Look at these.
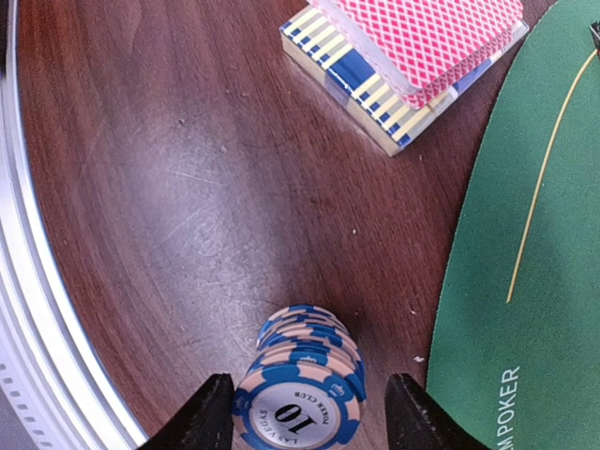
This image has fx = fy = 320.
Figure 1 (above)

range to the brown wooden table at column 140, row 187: 13 centimeters
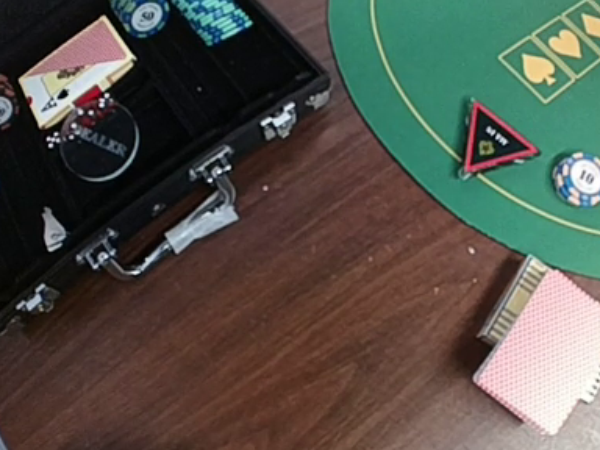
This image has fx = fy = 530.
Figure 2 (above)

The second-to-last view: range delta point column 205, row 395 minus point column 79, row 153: -5 centimeters
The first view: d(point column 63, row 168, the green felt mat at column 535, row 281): 24 centimeters
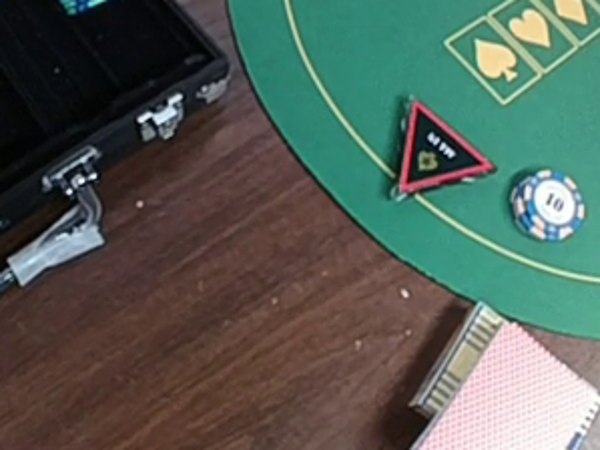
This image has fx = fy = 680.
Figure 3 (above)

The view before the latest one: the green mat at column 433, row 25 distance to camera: 41 centimeters
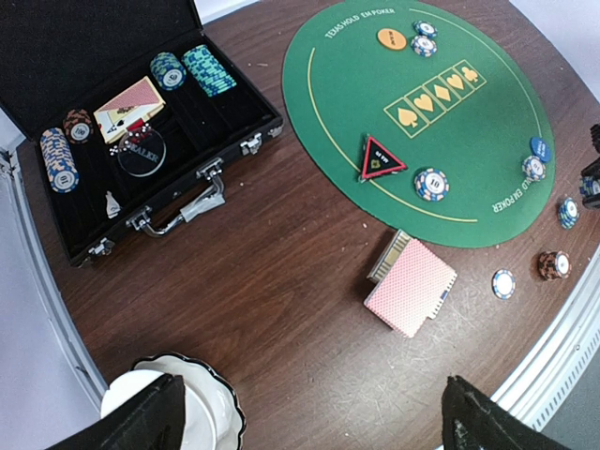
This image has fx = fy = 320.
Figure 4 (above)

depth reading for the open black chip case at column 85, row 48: 29 centimeters
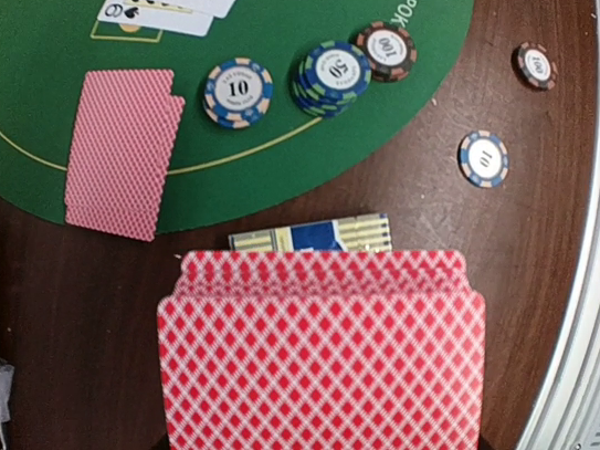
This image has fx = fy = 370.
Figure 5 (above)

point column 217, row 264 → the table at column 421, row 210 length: 18 centimeters
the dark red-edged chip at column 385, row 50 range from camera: 22 centimeters
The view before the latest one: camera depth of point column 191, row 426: 23 centimeters
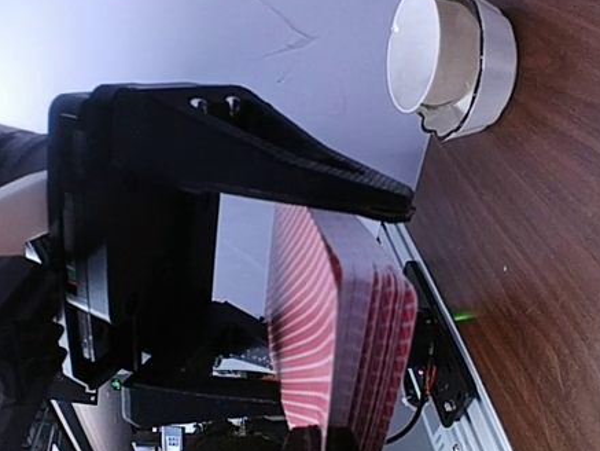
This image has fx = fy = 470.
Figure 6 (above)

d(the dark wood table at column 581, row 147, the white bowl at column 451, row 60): 12 centimeters
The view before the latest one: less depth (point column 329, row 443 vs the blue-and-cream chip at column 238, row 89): Point column 329, row 443
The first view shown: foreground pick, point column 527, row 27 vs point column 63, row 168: Point column 527, row 27
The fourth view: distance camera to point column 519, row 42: 50 centimeters
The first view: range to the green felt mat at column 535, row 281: 12 centimeters
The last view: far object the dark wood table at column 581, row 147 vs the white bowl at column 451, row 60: The white bowl
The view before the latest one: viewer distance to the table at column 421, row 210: 23 centimeters
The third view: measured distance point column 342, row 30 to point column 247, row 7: 6 centimeters
